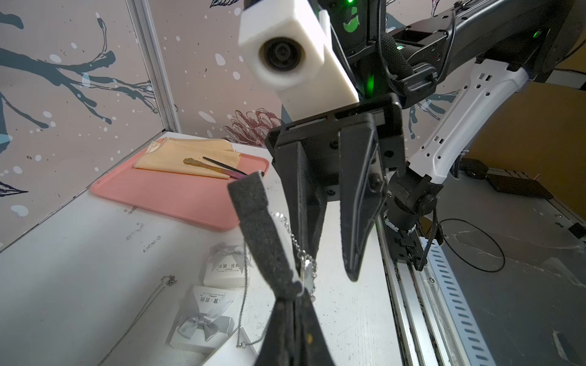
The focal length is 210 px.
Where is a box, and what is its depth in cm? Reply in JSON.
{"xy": [204, 327], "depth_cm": 28.9}
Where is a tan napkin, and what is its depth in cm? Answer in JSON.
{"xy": [163, 156], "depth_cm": 60.5}
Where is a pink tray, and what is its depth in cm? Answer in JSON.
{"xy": [190, 197], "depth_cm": 50.9}
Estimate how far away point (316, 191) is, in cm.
15.9
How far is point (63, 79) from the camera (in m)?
0.464
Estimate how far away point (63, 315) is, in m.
0.310
